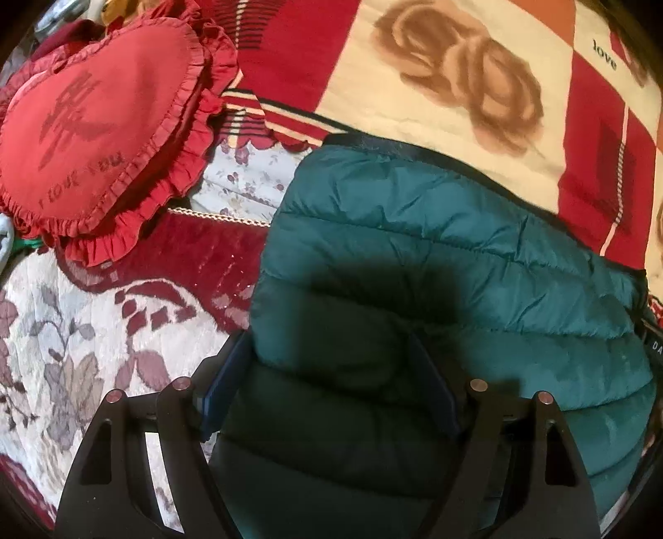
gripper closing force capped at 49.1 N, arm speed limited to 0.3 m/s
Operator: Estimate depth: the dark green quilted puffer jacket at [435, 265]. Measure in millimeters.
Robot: Approximately 121 mm.
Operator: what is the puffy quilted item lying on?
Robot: it's lying on top of patterned fabrics with flowers and patches on them.
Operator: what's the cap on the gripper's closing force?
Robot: 49.1 N
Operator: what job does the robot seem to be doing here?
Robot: handling or folding a padded garment
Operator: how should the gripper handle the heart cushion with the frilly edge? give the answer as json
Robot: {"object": "heart cushion", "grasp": "pinch the padded body rather than just the ruffle", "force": "gentle", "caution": "avoid tugging on the frilly trim"}
